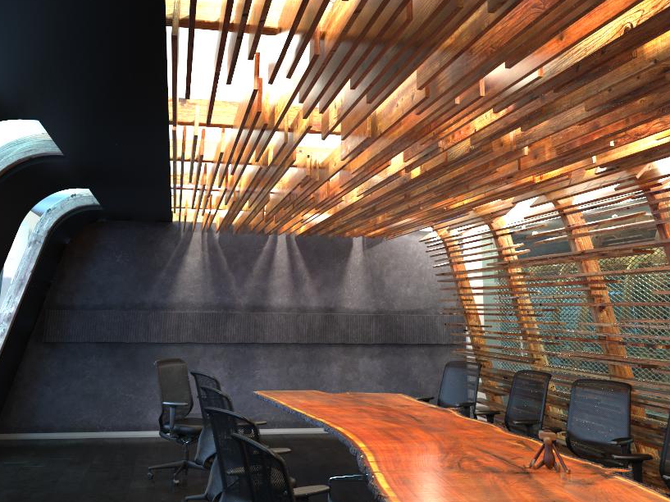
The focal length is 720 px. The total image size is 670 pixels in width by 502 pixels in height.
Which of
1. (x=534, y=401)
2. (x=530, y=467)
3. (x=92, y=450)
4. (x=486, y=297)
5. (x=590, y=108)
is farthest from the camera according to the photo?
(x=486, y=297)

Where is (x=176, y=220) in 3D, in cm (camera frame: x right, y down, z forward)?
(-245, -48, 1121)

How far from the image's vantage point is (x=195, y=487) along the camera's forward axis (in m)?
7.97

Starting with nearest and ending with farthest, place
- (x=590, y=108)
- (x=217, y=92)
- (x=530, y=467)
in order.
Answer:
(x=590, y=108)
(x=530, y=467)
(x=217, y=92)

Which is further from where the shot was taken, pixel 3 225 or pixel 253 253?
pixel 253 253

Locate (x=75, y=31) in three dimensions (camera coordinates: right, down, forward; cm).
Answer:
(-121, -101, 321)

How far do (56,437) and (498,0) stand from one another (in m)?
9.92

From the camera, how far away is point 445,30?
2.86 m

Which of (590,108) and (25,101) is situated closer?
(590,108)

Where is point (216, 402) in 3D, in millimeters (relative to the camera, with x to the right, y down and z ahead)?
(-901, 1122, 5728)

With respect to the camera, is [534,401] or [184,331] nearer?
[534,401]

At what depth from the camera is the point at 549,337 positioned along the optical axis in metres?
7.78

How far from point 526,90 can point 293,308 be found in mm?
8201

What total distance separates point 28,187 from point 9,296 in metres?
2.72

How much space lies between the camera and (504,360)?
9057 mm

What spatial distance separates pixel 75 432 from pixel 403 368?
16.1 ft

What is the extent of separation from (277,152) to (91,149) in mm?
1637

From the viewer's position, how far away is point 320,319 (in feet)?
37.9

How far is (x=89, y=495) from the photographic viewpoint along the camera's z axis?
762cm

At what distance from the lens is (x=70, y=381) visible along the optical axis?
35.3ft

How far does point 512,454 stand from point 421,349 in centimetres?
635

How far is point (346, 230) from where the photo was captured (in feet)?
34.3

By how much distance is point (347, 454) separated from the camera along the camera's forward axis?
9834 mm
